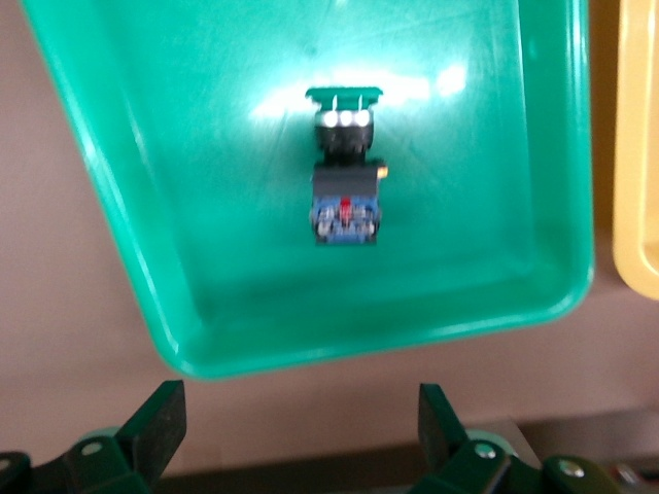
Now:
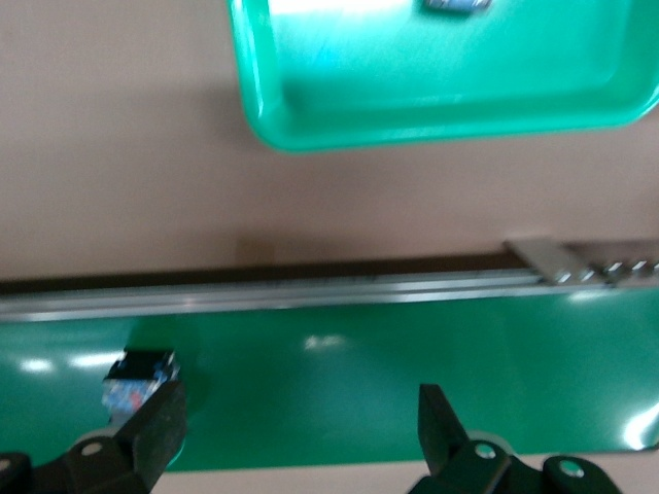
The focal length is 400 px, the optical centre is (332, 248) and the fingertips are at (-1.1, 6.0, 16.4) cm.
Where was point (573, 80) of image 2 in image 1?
[492, 273]
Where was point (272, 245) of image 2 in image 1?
[217, 450]
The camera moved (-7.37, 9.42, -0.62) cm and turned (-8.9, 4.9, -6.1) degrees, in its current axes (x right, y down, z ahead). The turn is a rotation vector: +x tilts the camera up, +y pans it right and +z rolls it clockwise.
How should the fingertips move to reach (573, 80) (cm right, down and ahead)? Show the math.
Same point in image 1: (492, 273)
Lens distortion: small
Corrected for the turn = (492, 273) rotated by (8.9, -4.9, 6.1) degrees = (453, 226)
Parallax in y = 226 - 80 = 146 px
Pixels from centre = 226 - 248 = -22 px
Depth = (focal length · move down - pixels from centre · move ahead) / parallax = (400 · 9.42 - (-22) · (-0.62)) / 146 = (3768 - 13.64) / 146 = 3754.36 / 146 = 25.7 cm
Right of the camera ≈ 15.6 cm
Down from the camera ≈ -11.0 cm
Offset = (right, down, depth) - fingertips = (15.6, -11.0, 25.7) - (-1.1, 6.0, 16.4) = (16.7, -17.0, 9.3) cm
Would closing now pinch that exact spot? no
